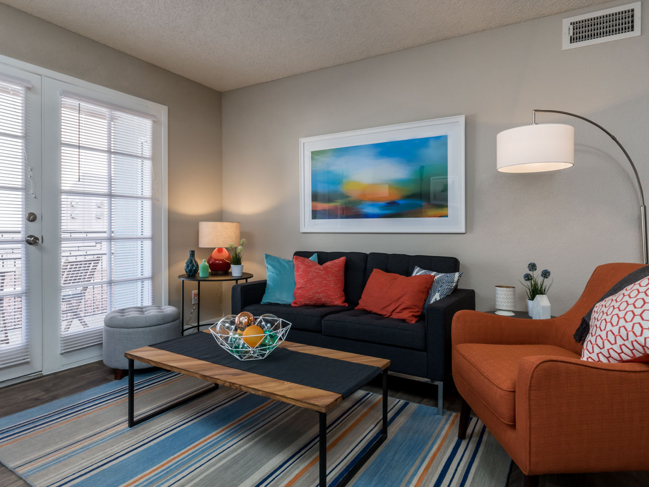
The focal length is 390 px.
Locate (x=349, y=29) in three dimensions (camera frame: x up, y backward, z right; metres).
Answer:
(1.69, -3.11, 0.20)

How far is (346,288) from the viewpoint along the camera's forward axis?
131 inches

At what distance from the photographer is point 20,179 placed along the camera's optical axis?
2896 millimetres

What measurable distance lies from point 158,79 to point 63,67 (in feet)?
2.83

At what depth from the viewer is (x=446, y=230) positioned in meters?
3.19

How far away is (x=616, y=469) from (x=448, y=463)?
673 mm

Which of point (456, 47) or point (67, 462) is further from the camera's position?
point (456, 47)

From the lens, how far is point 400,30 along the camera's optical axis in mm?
3099

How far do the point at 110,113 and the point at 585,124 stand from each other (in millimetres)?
3776

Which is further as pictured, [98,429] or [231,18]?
[231,18]

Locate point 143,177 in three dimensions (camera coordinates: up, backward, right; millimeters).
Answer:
(616, -3737, -1689)

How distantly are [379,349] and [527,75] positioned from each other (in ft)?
7.54

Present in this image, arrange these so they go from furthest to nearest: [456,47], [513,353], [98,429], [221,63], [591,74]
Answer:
[221,63] → [456,47] → [591,74] → [98,429] → [513,353]

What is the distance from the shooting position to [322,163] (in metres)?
3.84

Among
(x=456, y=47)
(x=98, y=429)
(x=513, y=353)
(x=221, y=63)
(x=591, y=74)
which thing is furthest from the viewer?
(x=221, y=63)

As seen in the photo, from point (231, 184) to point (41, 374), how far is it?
246 cm

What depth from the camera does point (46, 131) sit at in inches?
119

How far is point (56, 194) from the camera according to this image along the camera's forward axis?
308cm

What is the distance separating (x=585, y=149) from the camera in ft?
8.89

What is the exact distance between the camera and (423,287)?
2.69 metres

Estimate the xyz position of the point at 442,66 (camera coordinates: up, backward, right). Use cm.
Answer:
(147, -323, 98)

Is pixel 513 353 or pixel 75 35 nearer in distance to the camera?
pixel 513 353

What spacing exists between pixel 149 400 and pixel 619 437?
2.44m
